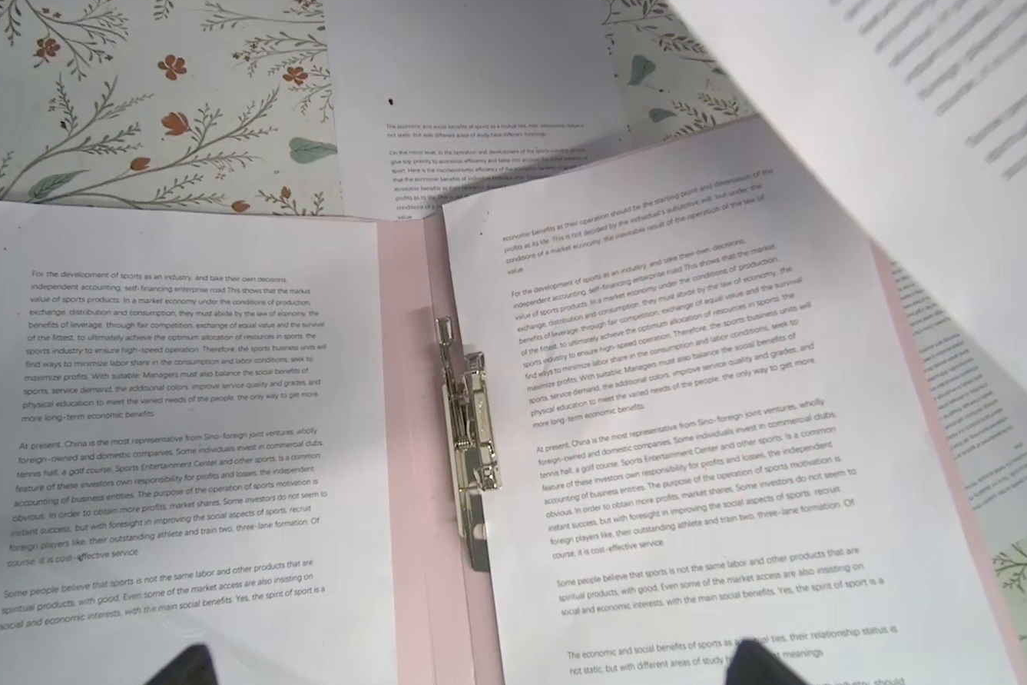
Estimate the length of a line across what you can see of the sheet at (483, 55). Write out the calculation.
True size ≈ 20.8 cm
Edges: (331, 70), (605, 44)
Size in the image = √((605 - 331)² + (70 - 44)²) = 275 px
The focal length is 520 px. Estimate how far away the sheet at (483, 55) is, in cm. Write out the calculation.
Depth = focal length · true size / size in the image = 520 · 20.8 / 275 = 39.3 cm
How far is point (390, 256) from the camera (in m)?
0.32
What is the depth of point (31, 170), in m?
0.29
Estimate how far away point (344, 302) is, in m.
0.31
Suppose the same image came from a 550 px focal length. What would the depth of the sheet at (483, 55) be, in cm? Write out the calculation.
Depth = focal length · true size / size in the image = 550 · 20.8 / 275 = 41.6 cm
